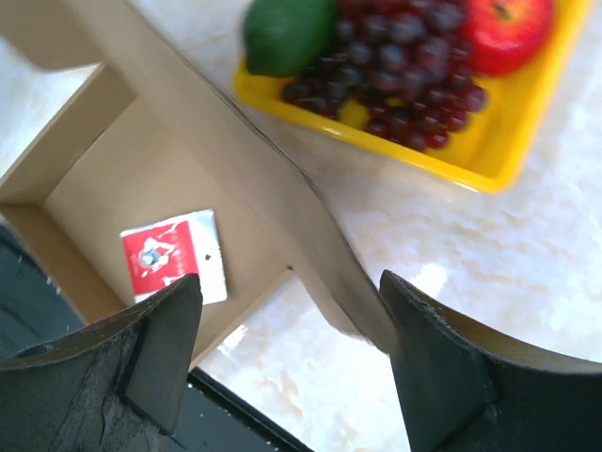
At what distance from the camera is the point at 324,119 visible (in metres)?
0.31

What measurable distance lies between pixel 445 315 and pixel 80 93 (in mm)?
376

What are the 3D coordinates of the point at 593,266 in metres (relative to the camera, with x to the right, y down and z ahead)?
(0.269, 0.035, 0.335)

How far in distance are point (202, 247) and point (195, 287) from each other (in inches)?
10.03

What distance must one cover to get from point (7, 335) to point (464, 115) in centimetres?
53.1

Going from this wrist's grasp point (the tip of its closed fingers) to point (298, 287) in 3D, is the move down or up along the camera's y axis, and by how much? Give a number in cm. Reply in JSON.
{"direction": "down", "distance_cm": 3.9}

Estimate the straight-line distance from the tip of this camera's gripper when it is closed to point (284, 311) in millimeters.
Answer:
239

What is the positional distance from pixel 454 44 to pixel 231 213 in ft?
0.81

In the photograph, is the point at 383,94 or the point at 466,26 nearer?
the point at 466,26

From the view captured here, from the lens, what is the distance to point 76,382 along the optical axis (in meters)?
0.06

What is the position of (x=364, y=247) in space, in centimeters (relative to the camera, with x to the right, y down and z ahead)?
(6.3, 1.8, 36.6)

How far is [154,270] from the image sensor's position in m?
0.39

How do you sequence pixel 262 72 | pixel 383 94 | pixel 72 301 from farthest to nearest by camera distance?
pixel 72 301 > pixel 383 94 > pixel 262 72

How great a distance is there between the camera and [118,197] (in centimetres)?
40.1

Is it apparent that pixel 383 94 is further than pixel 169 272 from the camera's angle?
No

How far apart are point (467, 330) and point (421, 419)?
0.03m

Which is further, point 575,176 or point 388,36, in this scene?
point 575,176

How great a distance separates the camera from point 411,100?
0.986 feet

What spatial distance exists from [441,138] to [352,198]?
98mm

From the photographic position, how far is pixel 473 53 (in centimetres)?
28.5

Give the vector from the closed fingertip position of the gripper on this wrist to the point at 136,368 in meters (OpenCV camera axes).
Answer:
(-0.035, 0.012, -0.064)

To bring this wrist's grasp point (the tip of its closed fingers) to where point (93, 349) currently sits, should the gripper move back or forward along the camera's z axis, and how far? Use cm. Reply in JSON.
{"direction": "back", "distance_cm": 7.7}

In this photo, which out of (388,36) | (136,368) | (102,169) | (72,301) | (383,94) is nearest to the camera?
(136,368)

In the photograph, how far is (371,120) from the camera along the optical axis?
0.33 m

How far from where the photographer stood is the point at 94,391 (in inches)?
2.67

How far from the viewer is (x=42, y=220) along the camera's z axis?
1.299 feet

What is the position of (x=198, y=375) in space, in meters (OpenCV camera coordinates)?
(-0.111, 0.158, 0.396)
